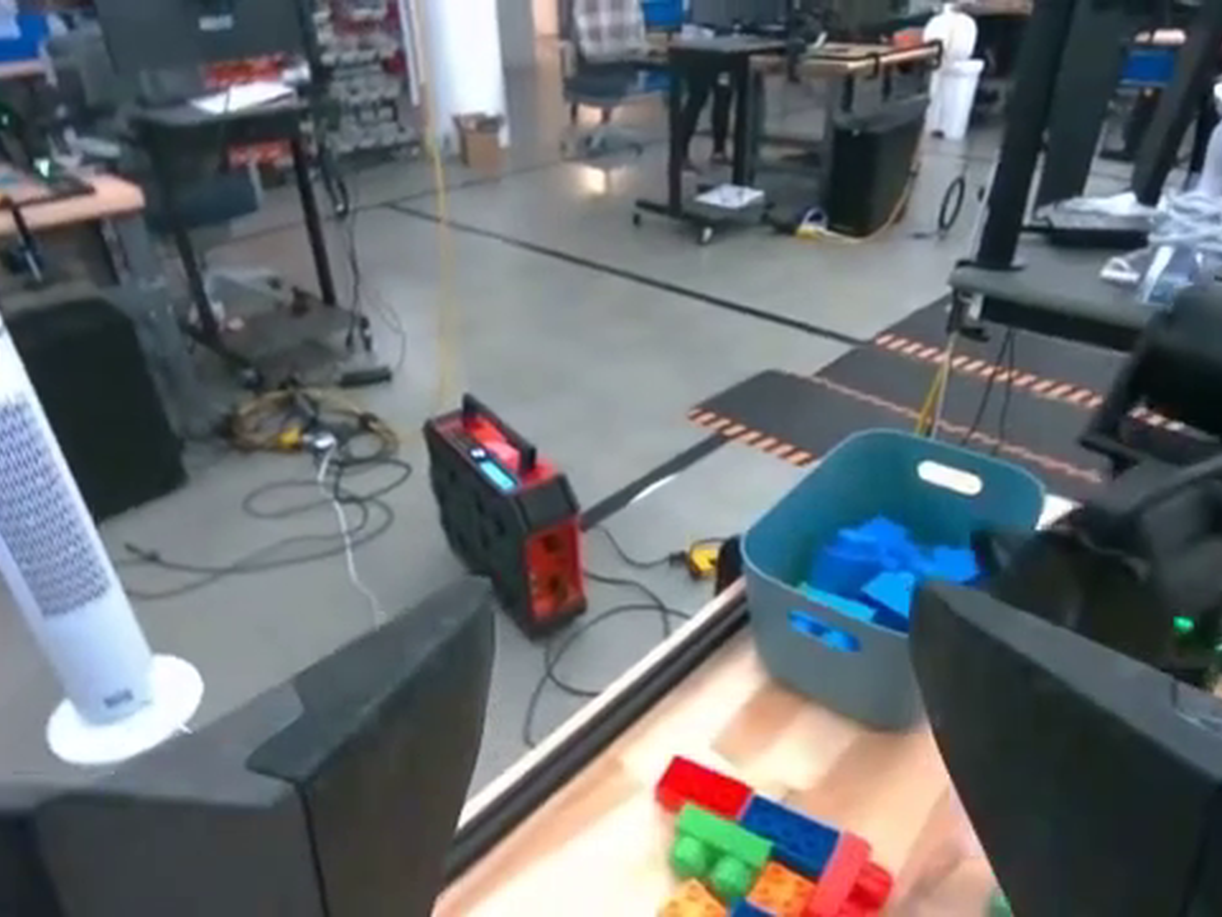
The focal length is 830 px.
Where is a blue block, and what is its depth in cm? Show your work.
Position in the image: (803, 839)
Opposite edges: (744, 815), (828, 857)
Size in pixels = √((828 - 744)² + (857 - 815)²) = 94 px
Physical size ≈ 6.0 cm
Depth = focal length · physical size / size in pixels = 830 · 6.0 / 94 = 53.0 cm
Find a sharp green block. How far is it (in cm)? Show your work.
Position in the image: (701, 826)
Opposite edges: (678, 815), (768, 858)
Size in pixels = √((768 - 678)² + (858 - 815)²) = 100 px
Physical size ≈ 6.3 cm
Depth = focal length · physical size / size in pixels = 830 · 6.3 / 100 = 52.3 cm
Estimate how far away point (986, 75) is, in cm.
541.4
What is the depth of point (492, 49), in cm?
563.7
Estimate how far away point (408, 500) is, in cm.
245.9
